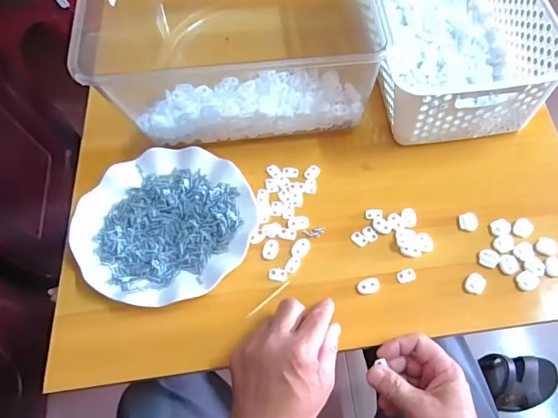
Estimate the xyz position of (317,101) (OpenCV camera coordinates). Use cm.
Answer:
(5.2, -13.1, 53.2)

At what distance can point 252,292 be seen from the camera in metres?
0.460

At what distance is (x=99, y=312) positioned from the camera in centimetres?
47.0

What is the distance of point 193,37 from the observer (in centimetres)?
64.2

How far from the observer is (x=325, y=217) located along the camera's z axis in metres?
0.489

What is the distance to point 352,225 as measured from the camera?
1.576 ft

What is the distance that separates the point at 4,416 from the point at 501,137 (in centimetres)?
87.3

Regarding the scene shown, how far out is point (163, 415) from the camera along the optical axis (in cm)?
50.3

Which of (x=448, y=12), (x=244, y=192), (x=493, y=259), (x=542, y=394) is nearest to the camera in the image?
(x=493, y=259)

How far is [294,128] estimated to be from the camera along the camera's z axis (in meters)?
0.522

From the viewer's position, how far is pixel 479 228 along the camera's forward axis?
0.460m

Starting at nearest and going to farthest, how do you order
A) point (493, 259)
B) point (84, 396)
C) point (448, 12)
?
point (493, 259) < point (448, 12) < point (84, 396)

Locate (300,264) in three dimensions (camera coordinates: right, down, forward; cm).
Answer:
(2.7, 6.1, 46.4)

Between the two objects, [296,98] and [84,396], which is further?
[84,396]

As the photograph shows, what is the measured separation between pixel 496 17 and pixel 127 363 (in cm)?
62.0

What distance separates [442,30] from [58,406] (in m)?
0.969

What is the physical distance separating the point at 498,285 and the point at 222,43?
0.492m

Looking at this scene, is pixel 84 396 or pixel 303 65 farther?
pixel 84 396

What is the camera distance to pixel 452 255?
0.447m

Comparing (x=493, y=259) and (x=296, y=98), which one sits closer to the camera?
(x=493, y=259)

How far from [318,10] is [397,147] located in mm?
255

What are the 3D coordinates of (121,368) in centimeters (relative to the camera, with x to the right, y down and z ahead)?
(-14.8, 15.8, 44.8)

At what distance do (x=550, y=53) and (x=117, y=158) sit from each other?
535mm
